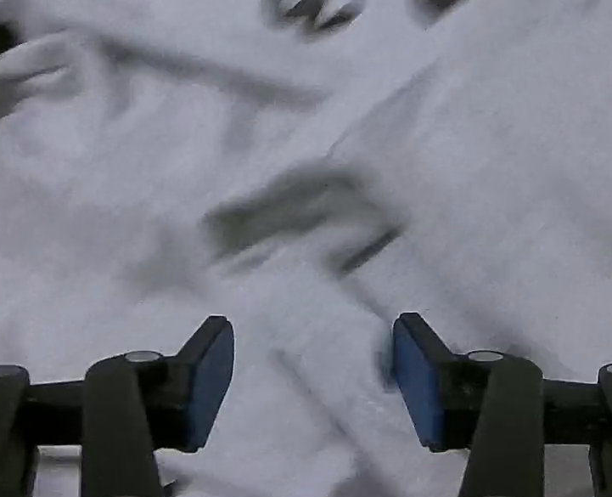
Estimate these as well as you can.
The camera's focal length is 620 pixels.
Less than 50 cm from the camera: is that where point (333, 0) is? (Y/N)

Y.

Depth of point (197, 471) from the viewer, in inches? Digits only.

9.3

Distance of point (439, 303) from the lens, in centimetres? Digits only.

22.1

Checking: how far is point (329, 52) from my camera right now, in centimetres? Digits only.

28.2

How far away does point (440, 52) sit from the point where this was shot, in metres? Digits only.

0.257

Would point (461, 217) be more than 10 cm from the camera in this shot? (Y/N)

Y.

